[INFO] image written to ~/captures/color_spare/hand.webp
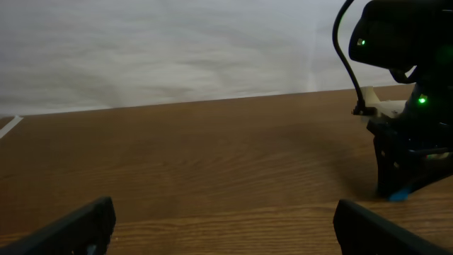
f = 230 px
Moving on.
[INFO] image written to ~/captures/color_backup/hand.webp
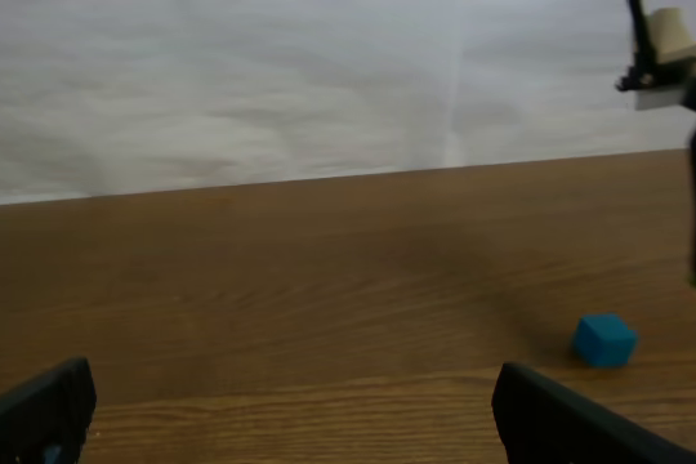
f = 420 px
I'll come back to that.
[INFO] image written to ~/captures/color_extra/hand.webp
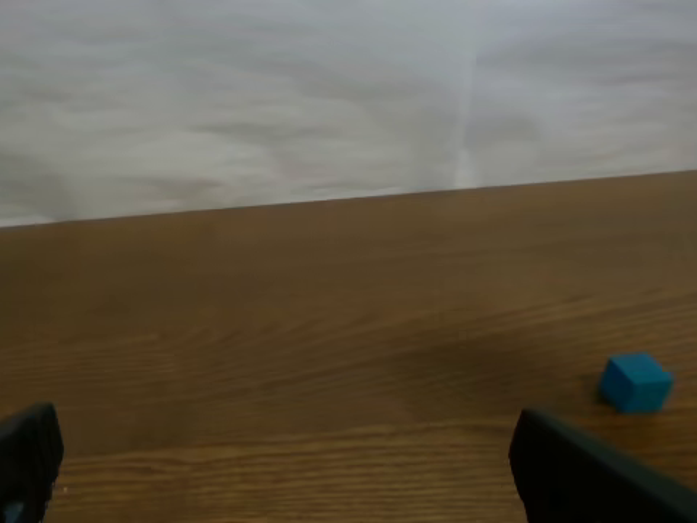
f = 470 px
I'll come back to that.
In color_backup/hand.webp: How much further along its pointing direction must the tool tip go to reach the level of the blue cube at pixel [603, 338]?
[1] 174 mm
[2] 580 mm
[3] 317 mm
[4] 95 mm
1
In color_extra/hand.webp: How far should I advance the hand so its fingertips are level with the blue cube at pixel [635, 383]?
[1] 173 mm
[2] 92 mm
1
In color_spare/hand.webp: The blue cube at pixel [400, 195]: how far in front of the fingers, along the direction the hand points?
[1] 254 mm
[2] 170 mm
2
